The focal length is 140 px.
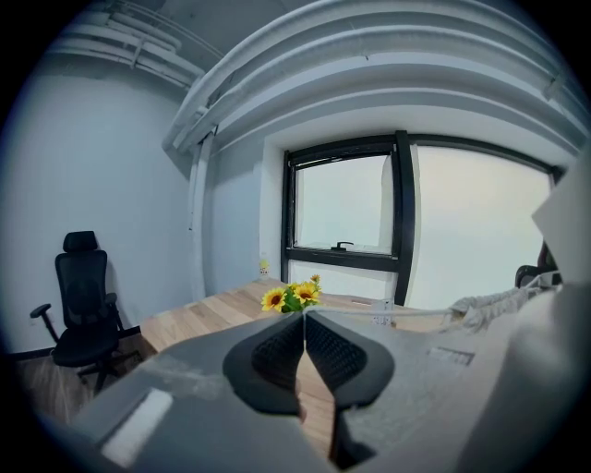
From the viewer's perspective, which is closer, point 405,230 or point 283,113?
point 405,230

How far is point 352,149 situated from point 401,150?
333 mm

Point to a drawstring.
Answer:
(389, 314)

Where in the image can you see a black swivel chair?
(83, 304)

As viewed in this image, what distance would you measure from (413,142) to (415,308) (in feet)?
3.741

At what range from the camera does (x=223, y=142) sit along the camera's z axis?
3.944 ft

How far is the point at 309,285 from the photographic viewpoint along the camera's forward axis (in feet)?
1.529

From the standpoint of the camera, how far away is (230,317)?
49.4 cm

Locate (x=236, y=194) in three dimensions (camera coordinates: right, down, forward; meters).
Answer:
(-0.521, -0.383, 1.092)

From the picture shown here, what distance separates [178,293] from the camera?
1.248m

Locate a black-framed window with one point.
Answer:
(342,208)

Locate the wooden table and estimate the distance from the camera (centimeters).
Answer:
(199, 318), 45.1 centimeters

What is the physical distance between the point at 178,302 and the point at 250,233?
1.312 m

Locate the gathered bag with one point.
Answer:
[489,302]

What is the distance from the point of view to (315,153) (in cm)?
100.4

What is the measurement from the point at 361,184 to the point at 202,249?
159.2 centimetres

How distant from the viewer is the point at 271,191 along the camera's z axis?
103.0 cm

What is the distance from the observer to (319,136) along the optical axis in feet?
2.888

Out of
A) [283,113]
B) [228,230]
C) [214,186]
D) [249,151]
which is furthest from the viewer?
[214,186]

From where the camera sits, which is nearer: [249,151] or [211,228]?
[249,151]

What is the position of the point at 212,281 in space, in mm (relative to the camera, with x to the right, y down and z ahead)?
(-961, 470, 1387)

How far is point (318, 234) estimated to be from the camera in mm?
1124
